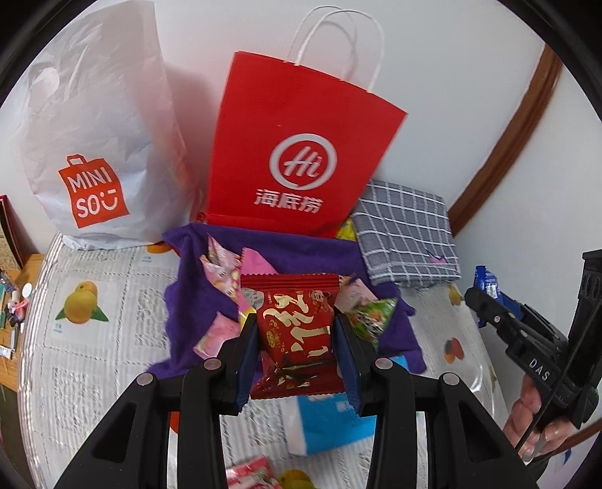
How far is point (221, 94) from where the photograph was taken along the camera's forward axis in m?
0.264

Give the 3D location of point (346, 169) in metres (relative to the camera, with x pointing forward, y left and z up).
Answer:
(0.293, -0.069, 0.125)

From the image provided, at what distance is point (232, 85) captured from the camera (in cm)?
17.5

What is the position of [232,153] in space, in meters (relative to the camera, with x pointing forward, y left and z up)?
(0.243, 0.075, 0.126)

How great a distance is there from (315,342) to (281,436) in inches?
7.41

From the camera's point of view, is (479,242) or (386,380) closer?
(386,380)

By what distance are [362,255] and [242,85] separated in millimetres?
311

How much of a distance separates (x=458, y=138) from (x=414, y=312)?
0.436 metres

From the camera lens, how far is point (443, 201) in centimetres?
53.4

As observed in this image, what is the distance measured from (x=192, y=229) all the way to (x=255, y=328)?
236mm

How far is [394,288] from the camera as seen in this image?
14.20 inches

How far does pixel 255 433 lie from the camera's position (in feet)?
0.648

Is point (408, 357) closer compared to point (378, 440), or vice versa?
point (378, 440)

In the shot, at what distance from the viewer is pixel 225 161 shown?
0.816 feet

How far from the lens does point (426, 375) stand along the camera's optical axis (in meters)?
0.309

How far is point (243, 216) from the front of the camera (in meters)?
0.327

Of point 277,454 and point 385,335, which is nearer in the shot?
point 277,454

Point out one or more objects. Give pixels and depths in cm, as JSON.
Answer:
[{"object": "red packet", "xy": [297, 331], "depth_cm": 10.4}, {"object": "purple cloth", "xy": [188, 286], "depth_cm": 25.8}]
